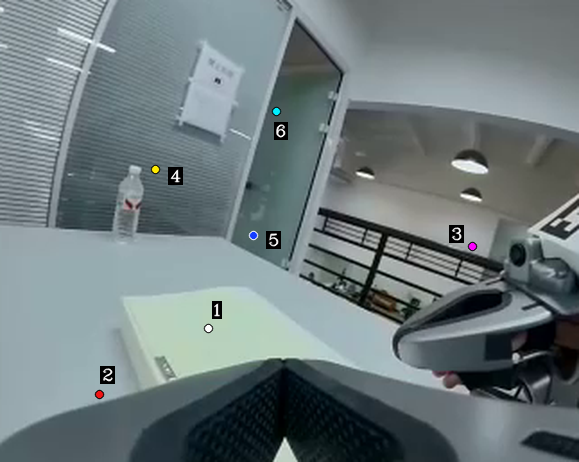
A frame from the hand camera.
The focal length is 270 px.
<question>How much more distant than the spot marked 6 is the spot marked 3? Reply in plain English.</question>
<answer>The depth of the spot marked 3 minus the depth of the spot marked 6 comes out to 2.23 m.</answer>
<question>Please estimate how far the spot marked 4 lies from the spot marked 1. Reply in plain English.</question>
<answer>Going straight from the spot marked 4 to the spot marked 1 covers 1.23 m.</answer>
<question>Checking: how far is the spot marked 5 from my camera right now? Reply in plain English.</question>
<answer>From the viewpoint of this photo, the spot marked 5 is 2.37 m away.</answer>
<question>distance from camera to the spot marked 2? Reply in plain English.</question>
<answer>The photo places the spot marked 2 at a depth of 0.23 m.</answer>
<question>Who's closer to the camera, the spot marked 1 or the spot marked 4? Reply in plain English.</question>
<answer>Between the spot marked 4 and the spot marked 1, the nearer to the camera turns out to be the spot marked 1.</answer>
